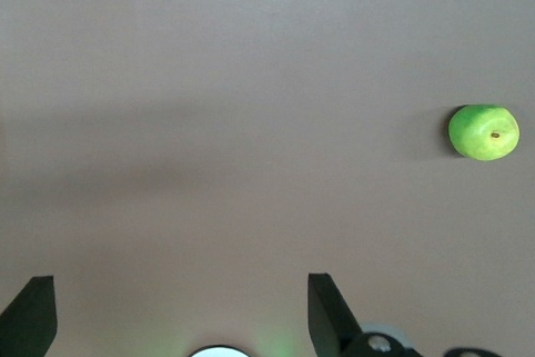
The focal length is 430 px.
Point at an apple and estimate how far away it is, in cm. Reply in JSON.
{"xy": [484, 132], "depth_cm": 57.4}
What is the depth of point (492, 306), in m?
0.700
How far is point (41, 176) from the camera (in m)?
0.674
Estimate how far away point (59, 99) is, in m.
0.647
